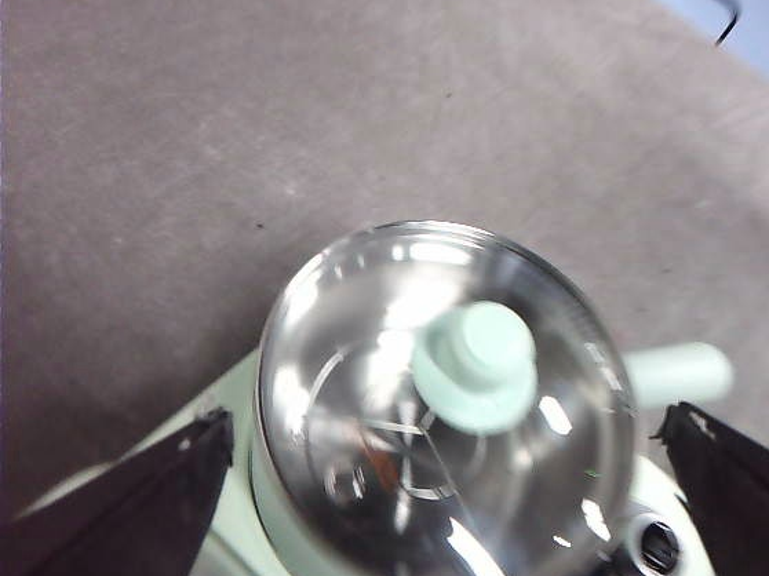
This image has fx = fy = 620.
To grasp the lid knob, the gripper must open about 4.6 cm.
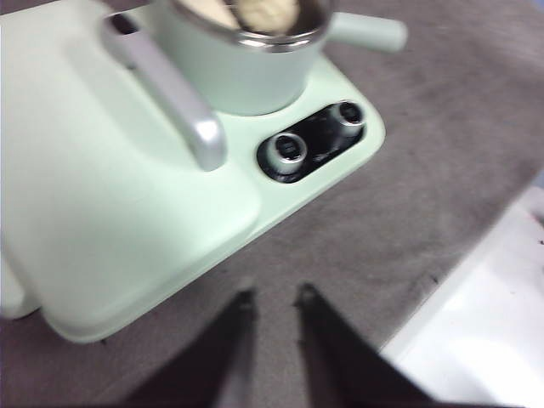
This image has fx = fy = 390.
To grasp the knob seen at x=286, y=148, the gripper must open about 3.6 cm.
